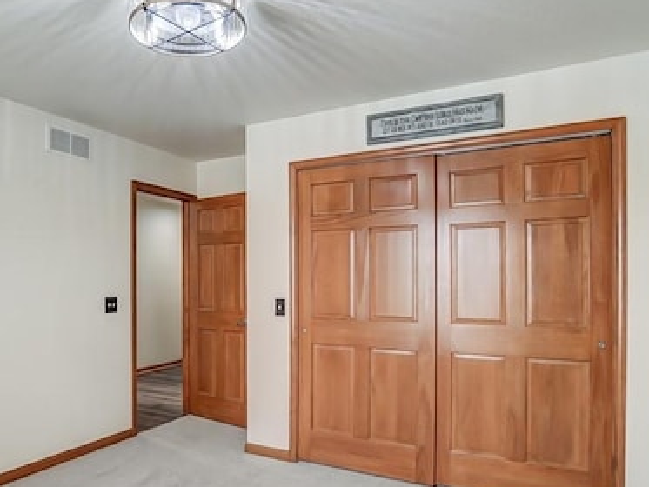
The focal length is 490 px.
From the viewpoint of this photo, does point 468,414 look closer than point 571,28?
No

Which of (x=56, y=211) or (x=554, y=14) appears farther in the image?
(x=56, y=211)

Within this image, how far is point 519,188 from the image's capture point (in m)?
3.12

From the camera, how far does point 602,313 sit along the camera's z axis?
9.61 feet

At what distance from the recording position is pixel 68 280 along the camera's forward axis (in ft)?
10.9

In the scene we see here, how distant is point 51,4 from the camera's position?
6.49 feet

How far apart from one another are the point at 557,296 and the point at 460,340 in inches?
22.4

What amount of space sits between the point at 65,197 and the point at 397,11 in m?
2.49

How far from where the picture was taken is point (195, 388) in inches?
176

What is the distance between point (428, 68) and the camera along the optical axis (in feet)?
9.72

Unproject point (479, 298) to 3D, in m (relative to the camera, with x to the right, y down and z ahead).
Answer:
(0.90, 0.35, 3.15)

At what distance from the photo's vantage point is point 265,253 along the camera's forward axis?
3.65 metres

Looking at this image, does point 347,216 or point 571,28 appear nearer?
point 571,28

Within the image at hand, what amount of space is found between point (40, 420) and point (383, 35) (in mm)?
3140

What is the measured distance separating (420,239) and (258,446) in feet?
6.19

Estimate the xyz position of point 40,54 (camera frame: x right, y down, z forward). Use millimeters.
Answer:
(-1451, -964, 2391)

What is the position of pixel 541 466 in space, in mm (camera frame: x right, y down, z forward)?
(1215, 1293, 2955)

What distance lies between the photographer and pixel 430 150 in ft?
10.9

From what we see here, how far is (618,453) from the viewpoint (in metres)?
2.79

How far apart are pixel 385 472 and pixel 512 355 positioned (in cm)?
109

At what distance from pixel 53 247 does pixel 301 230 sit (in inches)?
70.2
